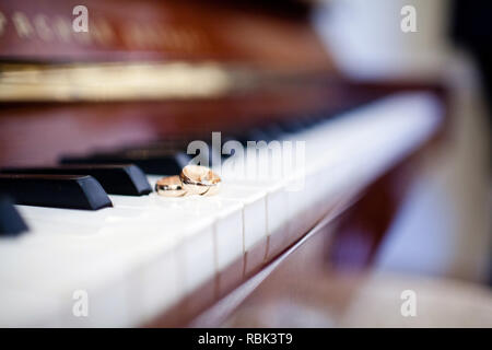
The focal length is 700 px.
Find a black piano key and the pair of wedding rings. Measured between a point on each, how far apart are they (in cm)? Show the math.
Black piano key: pixel (139, 160), depth: about 43.0 cm
Pair of wedding rings: pixel (189, 183), depth: about 35.9 cm
Gap in the image plane: about 3.9 cm
Depth gap = 43.0 - 35.9 = 7.1 cm
Distance = sqrt(gap in the image plane^2 + depth gap^2) = sqrt(3.9^2 + 7.1^2) = 8.1 cm
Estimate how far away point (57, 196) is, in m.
0.344
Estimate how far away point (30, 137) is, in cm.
45.0
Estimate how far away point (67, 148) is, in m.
0.479
